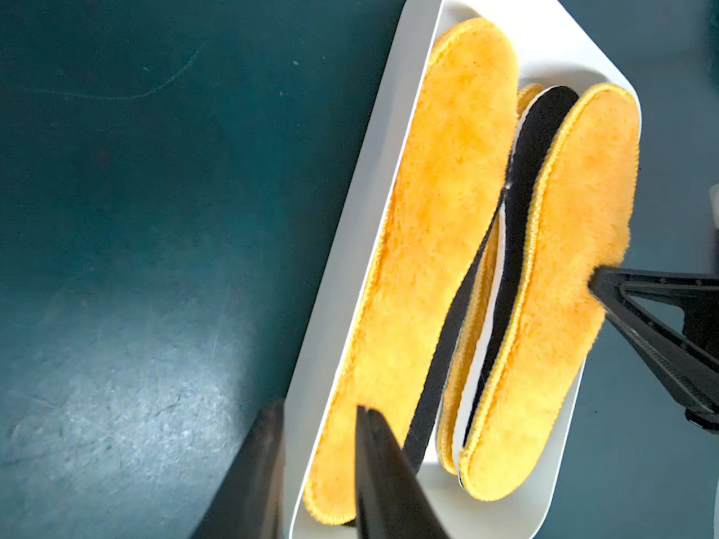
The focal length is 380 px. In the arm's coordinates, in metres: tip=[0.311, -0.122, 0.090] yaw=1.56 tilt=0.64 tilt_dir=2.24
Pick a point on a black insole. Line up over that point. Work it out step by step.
Black insole: pixel (544, 122)
Spot straight below the gripper: (232, 328)
Offset right in the picture ≈ 0.163 m
Offset up in the picture ≈ 0.090 m
Picture right, in the arm's axes = (cos(yaw), sin(yaw)) = (cos(1.56), sin(1.56)) = (0.011, 1.000)
Picture up, in the arm's axes = (-sin(yaw), cos(yaw)) = (-1.000, 0.011)
Move = offset right × picture right + offset up × picture up = 0.163 × (0.011, 1.000) + 0.090 × (-1.000, 0.011) = (-0.088, 0.164) m
Goal = tip + move = (0.311, -0.122) + (-0.088, 0.164) = (0.223, 0.042) m
Length of the move = √((-0.088)² + 0.164²) = 0.186 m
Lined up to begin with (within 0.02 m)? 0.186 ≥ 0.02, so no
